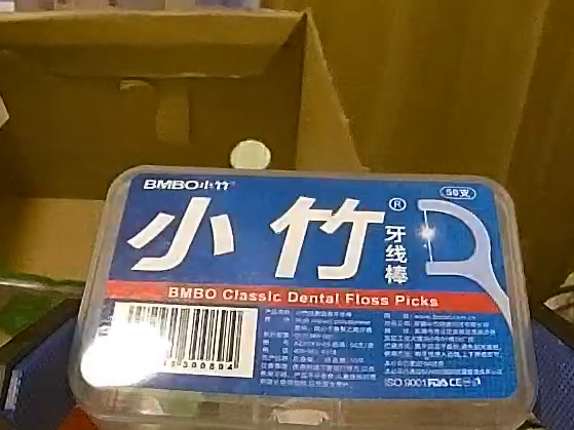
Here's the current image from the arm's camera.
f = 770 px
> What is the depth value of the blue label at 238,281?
Close to 12.6 centimeters.
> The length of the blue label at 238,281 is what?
Somewhere around 7.1 centimeters.
